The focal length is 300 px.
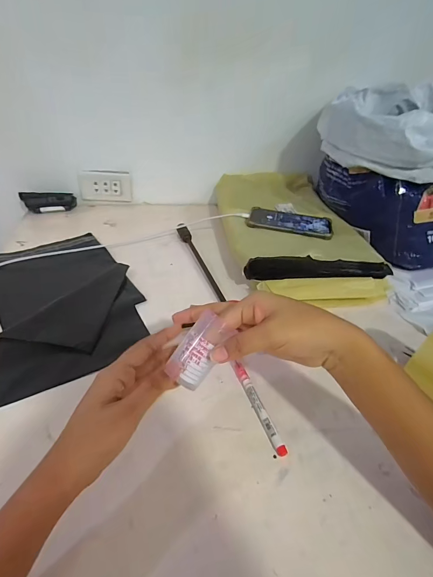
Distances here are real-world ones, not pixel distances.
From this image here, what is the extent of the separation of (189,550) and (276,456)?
116 millimetres

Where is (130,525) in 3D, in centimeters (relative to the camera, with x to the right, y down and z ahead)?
(-7.5, 20.6, 26.2)

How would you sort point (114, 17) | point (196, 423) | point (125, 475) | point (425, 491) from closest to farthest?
point (425, 491)
point (125, 475)
point (196, 423)
point (114, 17)

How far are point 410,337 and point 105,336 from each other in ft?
1.538

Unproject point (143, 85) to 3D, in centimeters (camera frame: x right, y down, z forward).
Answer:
(-16.2, -45.1, 67.1)

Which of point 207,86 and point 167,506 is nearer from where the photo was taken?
point 167,506

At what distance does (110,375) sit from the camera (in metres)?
0.239

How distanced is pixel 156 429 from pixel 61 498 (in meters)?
0.126

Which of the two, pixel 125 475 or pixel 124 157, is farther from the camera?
pixel 124 157

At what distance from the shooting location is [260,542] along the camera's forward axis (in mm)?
260

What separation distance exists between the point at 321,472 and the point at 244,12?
30.23 inches

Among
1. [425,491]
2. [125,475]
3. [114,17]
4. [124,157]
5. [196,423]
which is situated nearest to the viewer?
[425,491]

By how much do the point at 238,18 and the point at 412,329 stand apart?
2.163ft

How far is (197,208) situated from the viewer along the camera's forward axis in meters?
0.800

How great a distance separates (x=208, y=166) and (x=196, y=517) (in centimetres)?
69.3

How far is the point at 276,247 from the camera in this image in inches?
20.83

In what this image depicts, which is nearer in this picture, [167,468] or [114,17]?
[167,468]

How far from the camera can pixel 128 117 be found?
0.699 meters

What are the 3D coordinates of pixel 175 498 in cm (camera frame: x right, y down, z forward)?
(-3.8, 19.5, 28.1)

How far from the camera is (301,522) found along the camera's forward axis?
274 millimetres

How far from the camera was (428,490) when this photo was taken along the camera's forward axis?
9.63 inches

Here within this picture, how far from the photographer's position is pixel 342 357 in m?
0.248

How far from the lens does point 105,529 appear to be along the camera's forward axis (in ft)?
0.850
